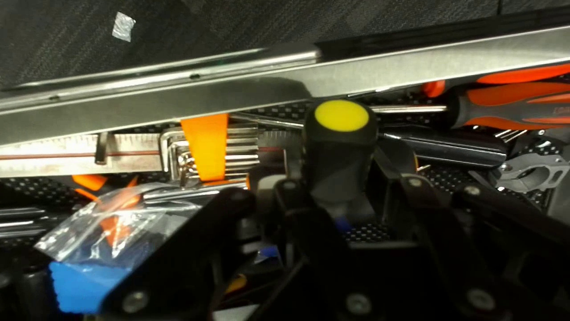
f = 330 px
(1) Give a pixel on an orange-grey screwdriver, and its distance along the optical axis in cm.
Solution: (512, 104), 20.6 cm
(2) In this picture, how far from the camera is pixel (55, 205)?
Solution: 22.9 cm
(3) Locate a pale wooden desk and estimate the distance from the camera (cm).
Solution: Can't see any pale wooden desk
